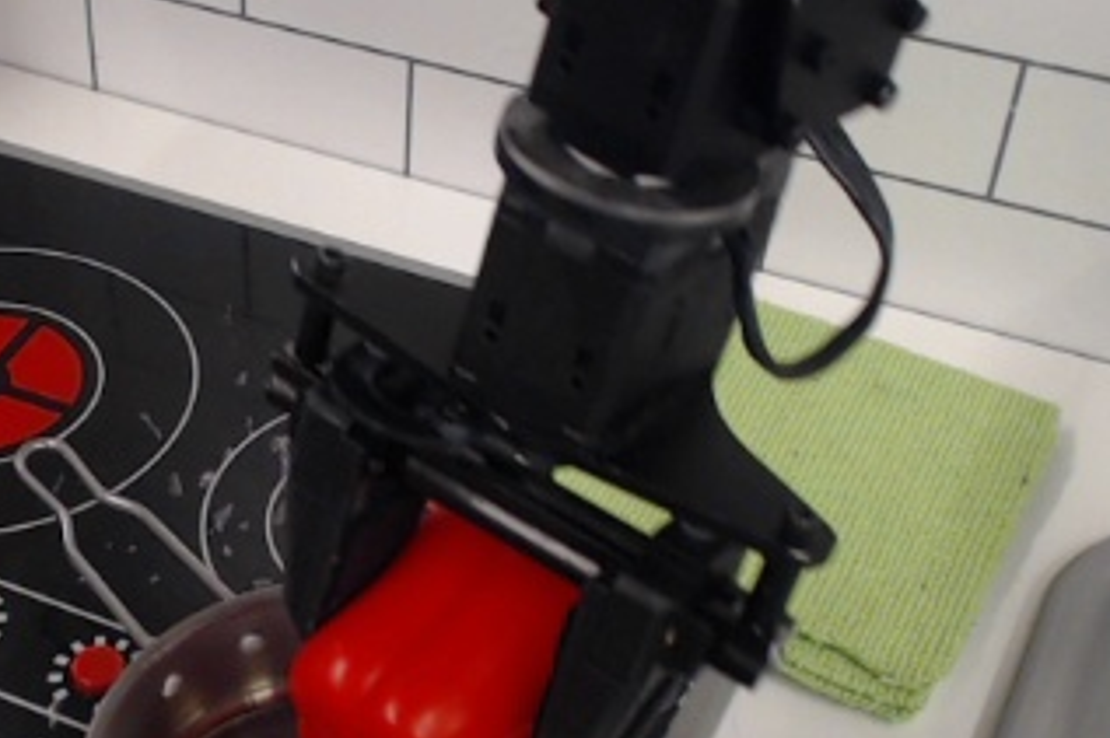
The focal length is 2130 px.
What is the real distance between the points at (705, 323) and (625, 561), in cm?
4.1
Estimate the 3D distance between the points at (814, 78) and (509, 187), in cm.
4.8
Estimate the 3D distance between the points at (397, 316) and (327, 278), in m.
0.015
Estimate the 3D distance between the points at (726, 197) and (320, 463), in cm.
8.7
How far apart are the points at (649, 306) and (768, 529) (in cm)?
3.9
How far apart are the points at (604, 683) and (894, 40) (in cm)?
10.9
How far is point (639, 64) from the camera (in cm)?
30.2
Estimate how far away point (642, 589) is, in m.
0.336
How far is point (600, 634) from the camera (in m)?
0.343
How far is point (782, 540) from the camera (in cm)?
32.5
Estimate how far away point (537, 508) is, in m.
0.353
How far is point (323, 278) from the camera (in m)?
0.362
